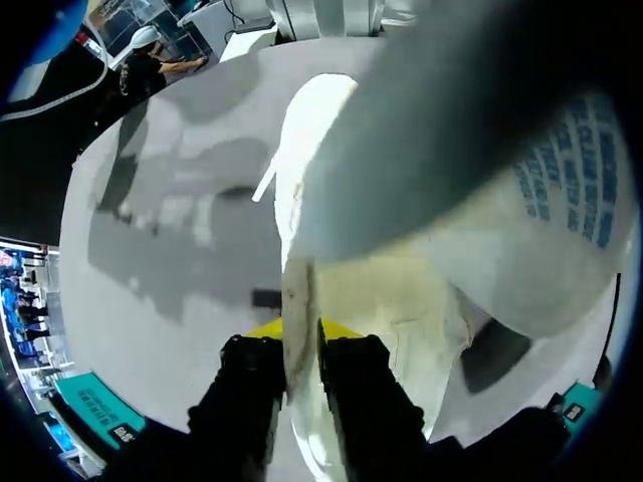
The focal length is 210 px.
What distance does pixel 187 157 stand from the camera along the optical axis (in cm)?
20.2

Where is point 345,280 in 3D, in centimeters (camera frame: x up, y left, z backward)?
(-3.0, -2.3, -15.8)

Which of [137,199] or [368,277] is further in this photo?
[137,199]

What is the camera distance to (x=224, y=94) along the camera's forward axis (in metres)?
0.21

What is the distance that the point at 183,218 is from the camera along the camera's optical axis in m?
0.19

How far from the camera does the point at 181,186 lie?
0.650 ft

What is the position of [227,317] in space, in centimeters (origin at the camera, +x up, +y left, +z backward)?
(-7.1, 7.9, -17.4)

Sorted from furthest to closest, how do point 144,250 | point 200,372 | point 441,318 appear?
1. point 144,250
2. point 200,372
3. point 441,318

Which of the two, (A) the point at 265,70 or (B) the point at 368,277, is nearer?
(B) the point at 368,277

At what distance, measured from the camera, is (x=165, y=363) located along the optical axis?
17.9 cm

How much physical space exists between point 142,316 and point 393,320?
0.931 ft

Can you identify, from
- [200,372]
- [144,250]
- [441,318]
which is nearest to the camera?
[441,318]

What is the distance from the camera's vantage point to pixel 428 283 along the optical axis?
0.471 ft

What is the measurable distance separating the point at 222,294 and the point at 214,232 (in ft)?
0.19

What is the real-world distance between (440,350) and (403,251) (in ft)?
0.30

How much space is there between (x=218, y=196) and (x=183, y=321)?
0.14 m

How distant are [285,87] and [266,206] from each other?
0.14 meters

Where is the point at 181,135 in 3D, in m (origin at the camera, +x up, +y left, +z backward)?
(0.135, 0.171, -0.209)

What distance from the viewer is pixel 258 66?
206 mm

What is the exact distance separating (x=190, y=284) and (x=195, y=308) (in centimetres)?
2.5

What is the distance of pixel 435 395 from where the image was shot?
0.428 ft

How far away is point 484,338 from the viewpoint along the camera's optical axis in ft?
0.45

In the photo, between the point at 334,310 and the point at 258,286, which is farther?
the point at 258,286
